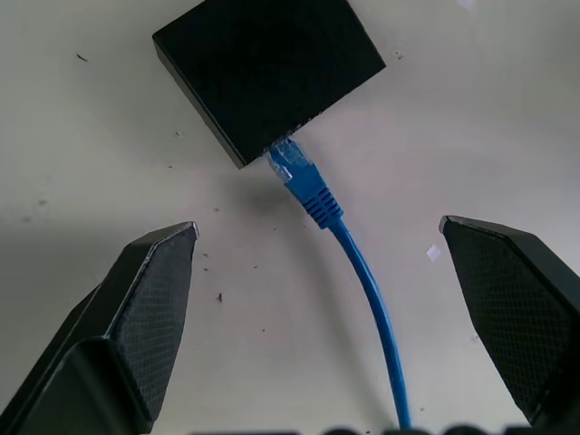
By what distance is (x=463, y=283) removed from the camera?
9.3 centimetres

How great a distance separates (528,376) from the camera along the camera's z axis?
68 mm

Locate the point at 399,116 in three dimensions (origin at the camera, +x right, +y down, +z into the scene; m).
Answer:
(0.040, -0.036, 0.126)

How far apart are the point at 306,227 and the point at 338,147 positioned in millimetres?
29

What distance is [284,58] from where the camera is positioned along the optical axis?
4.29 inches

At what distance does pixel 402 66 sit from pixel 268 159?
0.058 metres

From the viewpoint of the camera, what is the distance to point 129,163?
0.109 meters

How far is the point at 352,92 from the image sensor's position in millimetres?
121

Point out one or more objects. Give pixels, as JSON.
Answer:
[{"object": "limp cable", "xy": [367, 281]}]

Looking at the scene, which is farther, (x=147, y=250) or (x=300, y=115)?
(x=300, y=115)

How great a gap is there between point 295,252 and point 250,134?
0.136 ft

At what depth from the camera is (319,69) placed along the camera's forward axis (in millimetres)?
113

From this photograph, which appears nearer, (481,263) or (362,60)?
(481,263)

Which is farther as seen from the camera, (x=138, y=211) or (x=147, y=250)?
(x=138, y=211)

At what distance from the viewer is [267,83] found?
10.9 centimetres

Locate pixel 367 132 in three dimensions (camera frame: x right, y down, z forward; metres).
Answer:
(0.028, -0.029, 0.123)

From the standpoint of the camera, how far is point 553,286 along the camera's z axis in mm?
62
